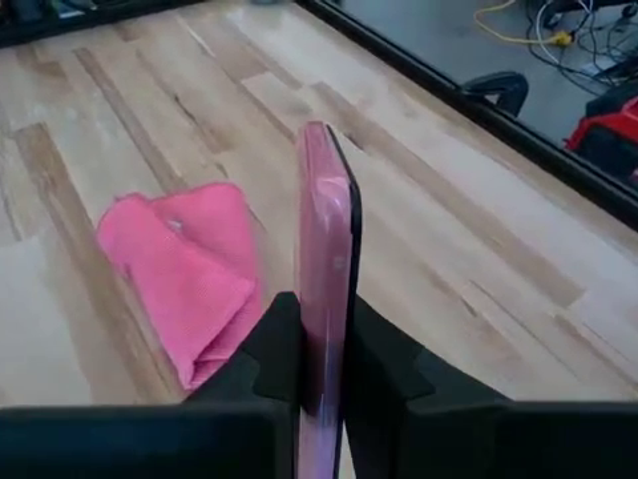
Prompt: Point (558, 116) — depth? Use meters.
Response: 2.187 meters

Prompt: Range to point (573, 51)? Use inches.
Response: 104.8 inches

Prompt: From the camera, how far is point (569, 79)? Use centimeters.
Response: 242.2 centimeters

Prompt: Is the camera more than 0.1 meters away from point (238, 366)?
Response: No

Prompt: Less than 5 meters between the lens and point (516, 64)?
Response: Yes

